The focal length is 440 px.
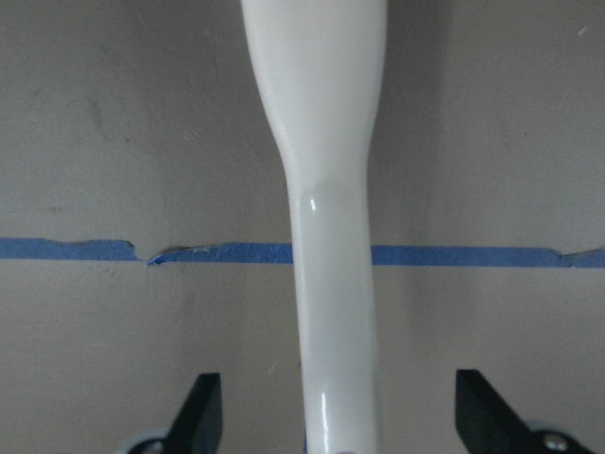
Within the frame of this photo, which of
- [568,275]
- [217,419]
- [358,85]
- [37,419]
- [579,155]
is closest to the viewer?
[358,85]

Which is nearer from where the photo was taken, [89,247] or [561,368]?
[89,247]

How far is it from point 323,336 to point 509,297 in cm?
12.2

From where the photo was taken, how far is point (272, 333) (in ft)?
0.69

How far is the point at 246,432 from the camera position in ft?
0.77

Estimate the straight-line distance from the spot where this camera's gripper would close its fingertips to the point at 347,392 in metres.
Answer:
0.03

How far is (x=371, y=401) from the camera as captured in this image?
0.13m

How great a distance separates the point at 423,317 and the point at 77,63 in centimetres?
18.2

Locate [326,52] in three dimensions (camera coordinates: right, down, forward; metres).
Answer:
(0.006, -0.046, 0.115)

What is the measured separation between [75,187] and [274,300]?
0.10 m

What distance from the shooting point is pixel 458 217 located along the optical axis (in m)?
0.19

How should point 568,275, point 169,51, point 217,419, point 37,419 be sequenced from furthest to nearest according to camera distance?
1. point 37,419
2. point 568,275
3. point 169,51
4. point 217,419

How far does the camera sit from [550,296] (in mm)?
210

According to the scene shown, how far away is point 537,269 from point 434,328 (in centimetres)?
5.5

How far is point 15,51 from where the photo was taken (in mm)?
161

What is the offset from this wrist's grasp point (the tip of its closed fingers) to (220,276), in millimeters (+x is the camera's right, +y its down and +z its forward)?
(-50, -36, 39)

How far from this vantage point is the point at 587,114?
0.18m

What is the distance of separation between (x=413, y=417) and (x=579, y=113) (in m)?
0.17

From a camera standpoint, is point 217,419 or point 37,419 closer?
point 217,419

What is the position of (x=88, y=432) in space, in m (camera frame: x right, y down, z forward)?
(-0.114, 0.108, 0.231)

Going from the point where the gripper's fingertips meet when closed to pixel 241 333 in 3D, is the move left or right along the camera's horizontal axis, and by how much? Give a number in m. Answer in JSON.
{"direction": "left", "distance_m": 0.042}

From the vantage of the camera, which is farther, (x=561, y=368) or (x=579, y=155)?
(x=561, y=368)

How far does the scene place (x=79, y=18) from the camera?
0.16m

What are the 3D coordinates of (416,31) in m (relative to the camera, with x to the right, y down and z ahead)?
(0.042, -0.073, 0.163)

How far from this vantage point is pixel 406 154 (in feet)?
0.59

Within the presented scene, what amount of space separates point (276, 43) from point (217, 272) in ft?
0.37

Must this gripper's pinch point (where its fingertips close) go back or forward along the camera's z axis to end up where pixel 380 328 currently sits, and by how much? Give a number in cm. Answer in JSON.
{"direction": "forward", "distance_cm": 5.2}
